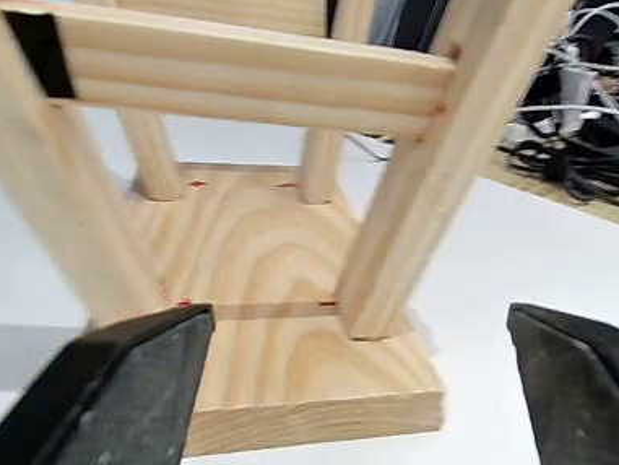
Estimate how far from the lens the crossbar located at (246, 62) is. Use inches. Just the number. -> 5.2
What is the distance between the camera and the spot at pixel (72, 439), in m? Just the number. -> 0.058
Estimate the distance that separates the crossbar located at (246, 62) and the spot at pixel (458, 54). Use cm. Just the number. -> 5.8
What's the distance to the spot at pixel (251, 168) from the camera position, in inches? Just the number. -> 14.5
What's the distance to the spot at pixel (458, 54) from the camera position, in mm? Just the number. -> 139
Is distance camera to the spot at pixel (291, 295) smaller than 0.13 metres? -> No
